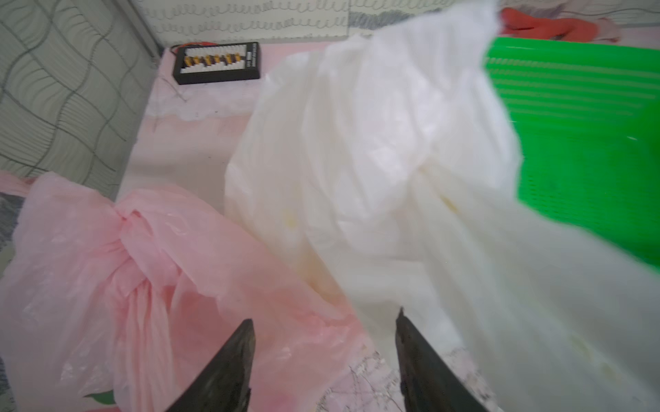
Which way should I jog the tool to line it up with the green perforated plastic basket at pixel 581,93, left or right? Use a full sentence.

Horizontally, the green perforated plastic basket at pixel 581,93 is offset from the gripper to the right.

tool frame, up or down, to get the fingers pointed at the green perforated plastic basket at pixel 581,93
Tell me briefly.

It's up.

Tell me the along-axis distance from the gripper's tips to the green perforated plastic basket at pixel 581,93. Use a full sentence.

Along the tool axis, the green perforated plastic basket at pixel 581,93 sits beyond the tool tip by 276 mm.

